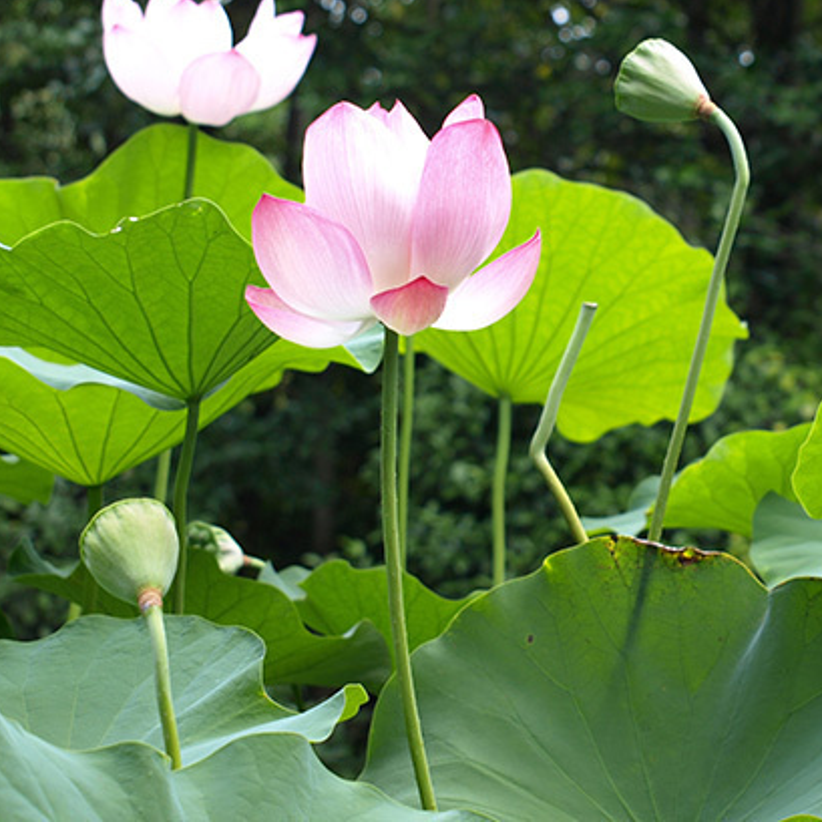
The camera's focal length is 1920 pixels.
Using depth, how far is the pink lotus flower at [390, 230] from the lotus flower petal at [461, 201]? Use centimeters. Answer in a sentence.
They're about 4.6 centimetres apart.
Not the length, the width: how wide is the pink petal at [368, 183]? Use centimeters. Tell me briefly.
roughly 7.1 centimetres
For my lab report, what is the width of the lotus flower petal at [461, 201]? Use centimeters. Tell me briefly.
Maybe 5.3 centimetres.
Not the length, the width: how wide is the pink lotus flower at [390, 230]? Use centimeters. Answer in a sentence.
I'd say 16.5 centimetres.
